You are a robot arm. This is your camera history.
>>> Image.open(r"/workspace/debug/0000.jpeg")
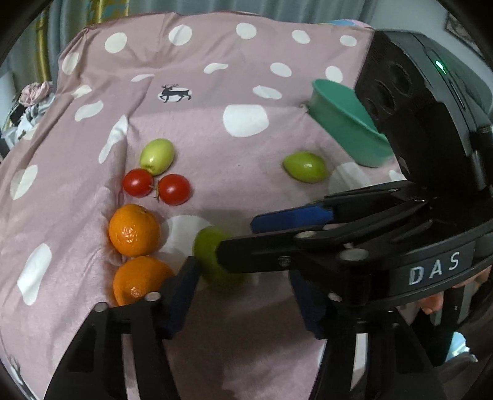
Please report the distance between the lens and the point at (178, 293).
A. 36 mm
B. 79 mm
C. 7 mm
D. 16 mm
B.
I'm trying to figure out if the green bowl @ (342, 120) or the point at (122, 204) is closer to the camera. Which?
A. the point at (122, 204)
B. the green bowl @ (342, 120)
A.
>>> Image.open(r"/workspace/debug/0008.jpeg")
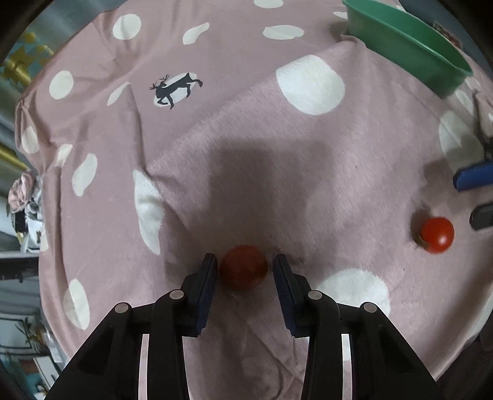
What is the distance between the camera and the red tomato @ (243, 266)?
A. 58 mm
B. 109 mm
B.
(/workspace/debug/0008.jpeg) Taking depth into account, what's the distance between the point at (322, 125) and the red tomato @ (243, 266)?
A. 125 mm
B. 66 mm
A.
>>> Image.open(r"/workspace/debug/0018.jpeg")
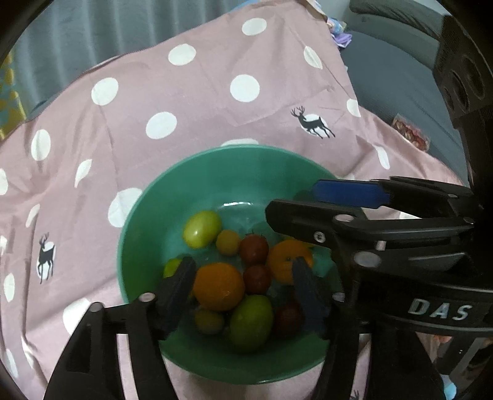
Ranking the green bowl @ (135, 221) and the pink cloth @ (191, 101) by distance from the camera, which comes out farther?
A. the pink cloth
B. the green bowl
A.
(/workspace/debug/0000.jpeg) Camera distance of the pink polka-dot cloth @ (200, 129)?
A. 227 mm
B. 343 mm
A.
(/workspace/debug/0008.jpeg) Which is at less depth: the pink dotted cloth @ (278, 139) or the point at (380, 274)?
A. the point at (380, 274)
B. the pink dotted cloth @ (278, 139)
A.
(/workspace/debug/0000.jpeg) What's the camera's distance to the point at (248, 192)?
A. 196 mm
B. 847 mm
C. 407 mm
A.
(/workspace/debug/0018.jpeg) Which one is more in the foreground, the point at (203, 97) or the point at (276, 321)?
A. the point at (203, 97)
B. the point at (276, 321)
B.
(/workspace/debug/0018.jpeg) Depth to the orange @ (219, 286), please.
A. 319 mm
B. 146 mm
B.
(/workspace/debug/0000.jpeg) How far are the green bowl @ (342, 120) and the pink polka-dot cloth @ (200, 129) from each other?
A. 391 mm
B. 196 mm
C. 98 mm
B.
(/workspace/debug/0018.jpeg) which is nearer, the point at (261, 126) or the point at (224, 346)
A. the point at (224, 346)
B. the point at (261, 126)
A.
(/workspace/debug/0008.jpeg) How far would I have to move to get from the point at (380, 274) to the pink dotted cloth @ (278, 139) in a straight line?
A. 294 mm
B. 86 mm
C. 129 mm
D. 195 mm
C.
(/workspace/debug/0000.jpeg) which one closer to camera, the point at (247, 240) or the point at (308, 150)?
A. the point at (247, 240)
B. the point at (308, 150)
A.
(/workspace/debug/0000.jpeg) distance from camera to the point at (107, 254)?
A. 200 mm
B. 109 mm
B.
